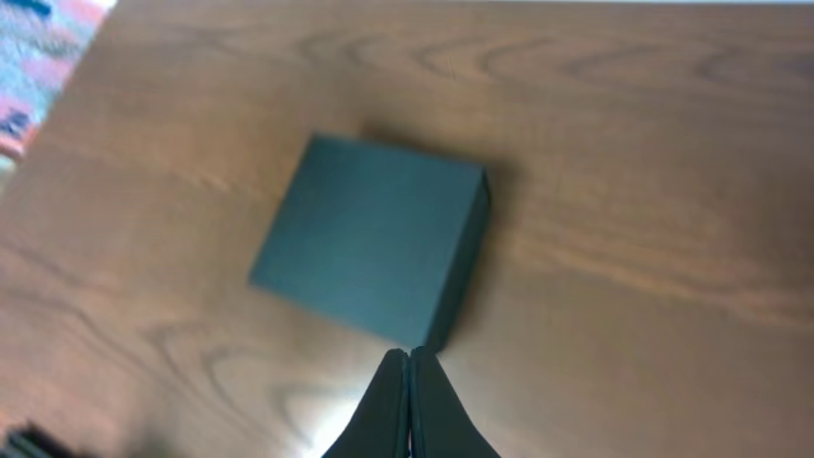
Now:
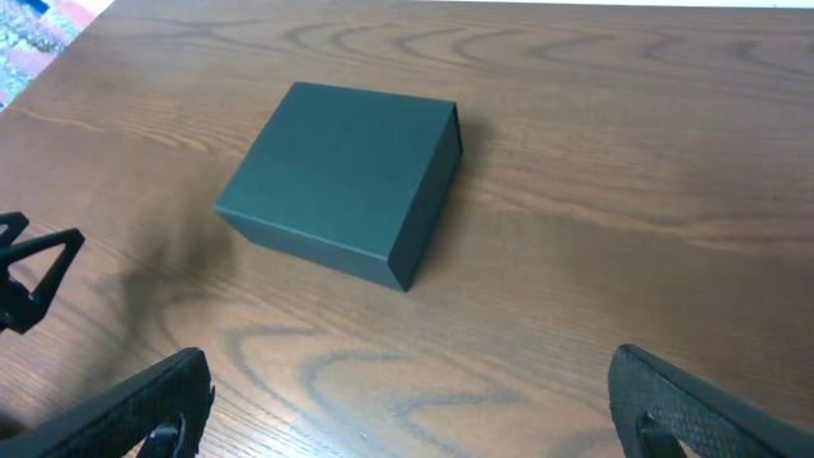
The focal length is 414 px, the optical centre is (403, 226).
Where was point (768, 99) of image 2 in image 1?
out of view
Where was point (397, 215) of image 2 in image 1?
[427, 303]
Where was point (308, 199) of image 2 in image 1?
[337, 278]
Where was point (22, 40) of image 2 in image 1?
[32, 46]
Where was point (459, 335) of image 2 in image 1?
[492, 403]
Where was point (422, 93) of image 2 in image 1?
[447, 122]
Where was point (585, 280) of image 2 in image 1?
[620, 351]
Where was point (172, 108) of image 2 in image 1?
[191, 137]
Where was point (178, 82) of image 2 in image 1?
[193, 105]
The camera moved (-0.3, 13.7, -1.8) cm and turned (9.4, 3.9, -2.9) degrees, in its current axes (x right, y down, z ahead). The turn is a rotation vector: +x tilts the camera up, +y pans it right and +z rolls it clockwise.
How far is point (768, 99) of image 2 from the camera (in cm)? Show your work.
Same point in image 1: out of view, so can't triangulate
Depth by eye ≈ 43.7 cm
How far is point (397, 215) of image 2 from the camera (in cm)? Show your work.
Same point in image 1: (427, 303)
Lens distortion: small
Without the rotation = (427, 303) rotated by (-9.4, -3.9, 2.9) degrees = (393, 376)
Disparity in y = 376 − 215 = 161 px
Pixels from centre = 376 − 226 = 150 px
Depth = (focal length × move down − pixels from centre × move ahead) ÷ disparity = (414 × 13.7 − 150 × (-1.8)) ÷ 161 = (5671.8 − (-270)) ÷ 161 = 5941.8 ÷ 161 = 36.9 cm
